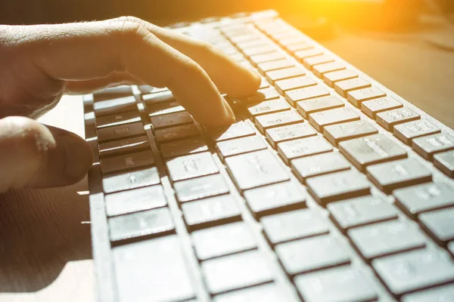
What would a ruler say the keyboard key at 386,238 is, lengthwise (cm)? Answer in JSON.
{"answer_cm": 1.5}
